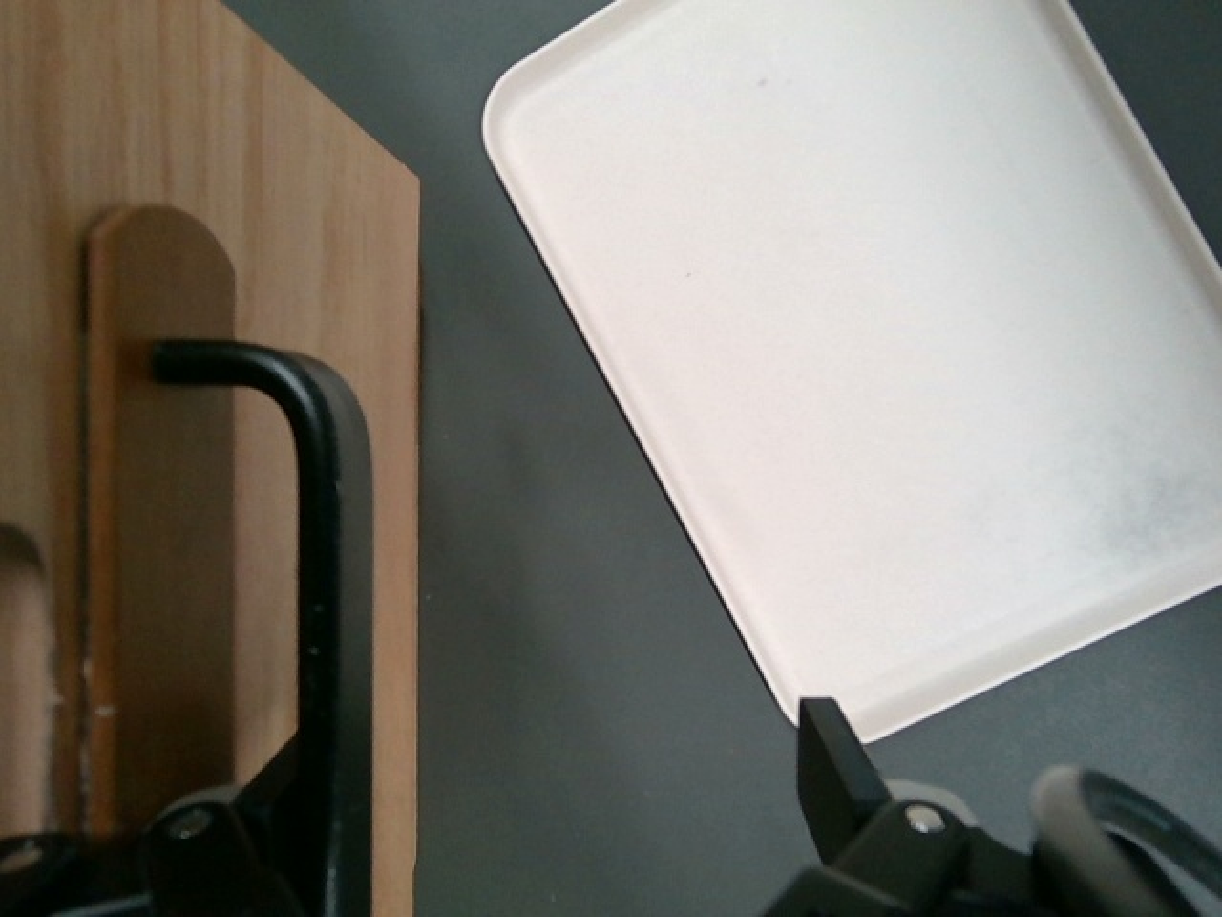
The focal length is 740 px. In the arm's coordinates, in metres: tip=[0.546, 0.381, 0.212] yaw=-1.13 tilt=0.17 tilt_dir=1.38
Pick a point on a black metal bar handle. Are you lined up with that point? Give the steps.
Black metal bar handle: at (333, 793)
Spot straight below the gripper: (665, 549)
Offset right in the picture ≈ -0.029 m
Offset up in the picture ≈ 0.004 m
Picture right, in the arm's axes = (cos(yaw), sin(yaw)) = (cos(-1.13), sin(-1.13)) = (0.427, -0.904)
Picture up, in the arm's axes = (-sin(yaw), cos(yaw)) = (0.904, 0.427)
Move = offset right · picture right + offset up · picture up = -0.029 · (0.427, -0.904) + 0.004 · (0.904, 0.427) = (-0.009, 0.028) m
Goal = tip + move = (0.546, 0.381) + (-0.009, 0.028) = (0.537, 0.409) m
Length of the move = √((-0.009)² + 0.028²) = 0.029 m
Lined up (within 0.02 m)? 0.029 ≥ 0.02, so no
